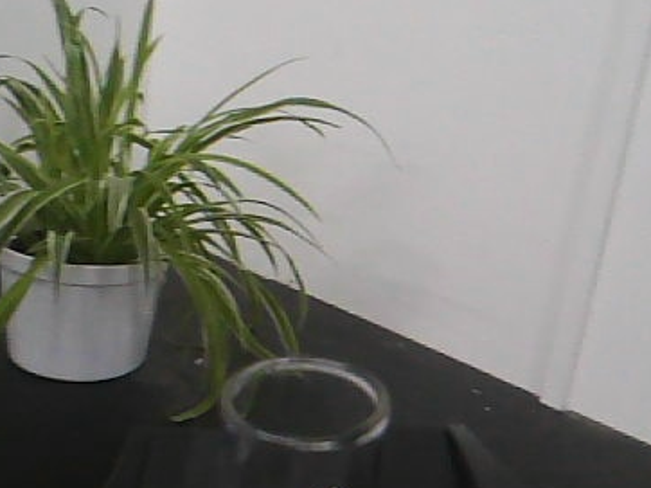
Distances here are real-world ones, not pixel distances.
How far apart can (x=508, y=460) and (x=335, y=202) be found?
17.03 inches

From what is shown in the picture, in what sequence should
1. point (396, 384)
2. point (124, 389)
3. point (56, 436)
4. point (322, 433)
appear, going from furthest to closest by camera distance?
point (396, 384) > point (124, 389) > point (56, 436) > point (322, 433)

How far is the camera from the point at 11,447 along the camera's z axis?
737 millimetres

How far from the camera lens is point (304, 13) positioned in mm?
1149

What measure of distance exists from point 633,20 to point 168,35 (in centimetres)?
69.6

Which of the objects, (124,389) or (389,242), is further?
(389,242)

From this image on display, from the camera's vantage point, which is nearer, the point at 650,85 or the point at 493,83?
the point at 650,85

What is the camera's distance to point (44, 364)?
857 mm

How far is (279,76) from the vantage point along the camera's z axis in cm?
119.2

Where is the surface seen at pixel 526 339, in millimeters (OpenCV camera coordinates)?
(226, 107, 1011)

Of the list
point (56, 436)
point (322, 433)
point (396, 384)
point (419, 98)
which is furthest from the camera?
point (419, 98)

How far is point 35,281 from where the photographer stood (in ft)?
2.675

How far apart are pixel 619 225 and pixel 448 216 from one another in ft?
0.658

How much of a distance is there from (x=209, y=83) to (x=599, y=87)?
57.9cm

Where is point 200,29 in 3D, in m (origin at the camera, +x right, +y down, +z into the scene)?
(-0.179, -0.308, 1.276)

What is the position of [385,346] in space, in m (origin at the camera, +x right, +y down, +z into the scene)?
(0.073, 0.124, 1.075)

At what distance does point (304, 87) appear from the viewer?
116.6 centimetres

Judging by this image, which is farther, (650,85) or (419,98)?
(419,98)

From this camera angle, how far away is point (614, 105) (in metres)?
0.912

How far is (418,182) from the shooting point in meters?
1.071

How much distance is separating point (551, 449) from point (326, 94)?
1.708ft

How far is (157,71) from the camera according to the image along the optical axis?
1.347 metres

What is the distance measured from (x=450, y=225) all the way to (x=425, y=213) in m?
0.038
